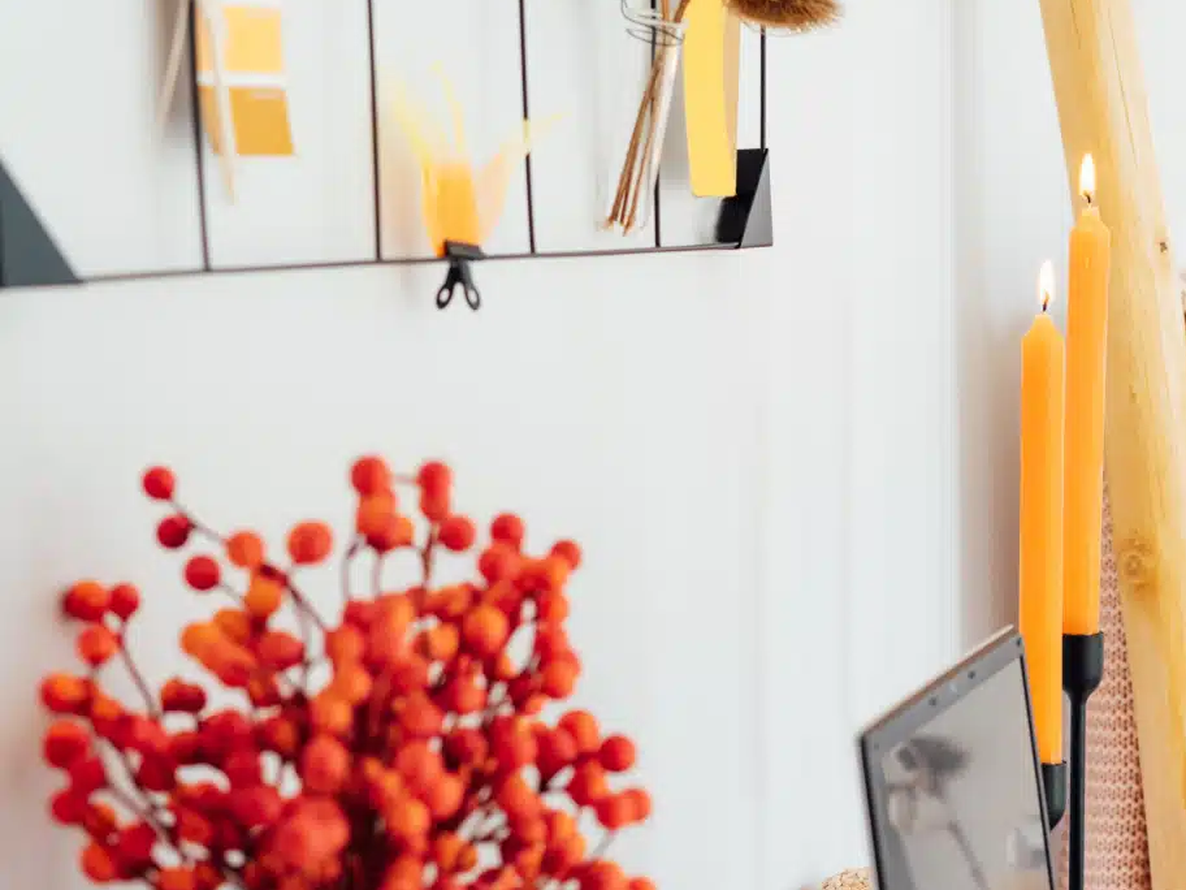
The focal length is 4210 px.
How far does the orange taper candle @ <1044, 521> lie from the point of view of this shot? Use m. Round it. It's 1.91 meters away.
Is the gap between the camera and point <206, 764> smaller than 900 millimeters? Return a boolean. False
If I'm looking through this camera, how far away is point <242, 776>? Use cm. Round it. I'd estimate 139 centimeters.
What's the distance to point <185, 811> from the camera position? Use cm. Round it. Point <185, 811> sits about 139 centimeters away.
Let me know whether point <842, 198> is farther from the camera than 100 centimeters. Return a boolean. True
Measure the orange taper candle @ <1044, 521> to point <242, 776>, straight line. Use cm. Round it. Roughly 60 centimeters in a straight line.
